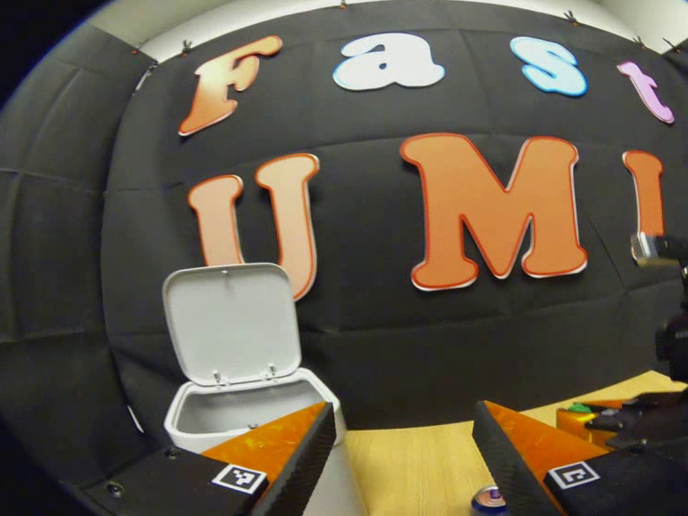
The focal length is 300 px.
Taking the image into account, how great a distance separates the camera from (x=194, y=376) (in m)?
0.416

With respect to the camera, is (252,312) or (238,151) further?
(238,151)

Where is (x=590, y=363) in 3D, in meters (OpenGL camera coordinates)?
(0.602, -0.302, -0.508)

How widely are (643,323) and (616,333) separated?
111 mm

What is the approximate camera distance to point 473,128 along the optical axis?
1.676 ft

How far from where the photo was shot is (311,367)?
0.600 metres

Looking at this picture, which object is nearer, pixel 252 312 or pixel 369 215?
pixel 252 312

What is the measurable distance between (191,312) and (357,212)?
1.174 feet

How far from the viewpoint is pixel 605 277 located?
48.6cm

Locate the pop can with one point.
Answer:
(489, 509)

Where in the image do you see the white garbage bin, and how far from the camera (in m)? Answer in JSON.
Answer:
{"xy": [241, 413], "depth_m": 0.450}

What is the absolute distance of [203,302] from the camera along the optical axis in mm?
435

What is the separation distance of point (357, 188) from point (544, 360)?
59.7 cm

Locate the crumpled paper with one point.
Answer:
(577, 409)

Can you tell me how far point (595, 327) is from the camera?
49.7 centimetres

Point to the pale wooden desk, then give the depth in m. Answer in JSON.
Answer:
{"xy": [418, 487], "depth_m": 0.390}

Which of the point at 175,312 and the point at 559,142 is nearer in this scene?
the point at 175,312

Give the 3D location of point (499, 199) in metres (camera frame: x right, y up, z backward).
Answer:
(0.289, 0.130, -0.499)

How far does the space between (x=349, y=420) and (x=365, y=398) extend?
0.100 metres

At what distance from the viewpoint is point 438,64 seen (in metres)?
0.520

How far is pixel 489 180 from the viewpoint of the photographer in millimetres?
499
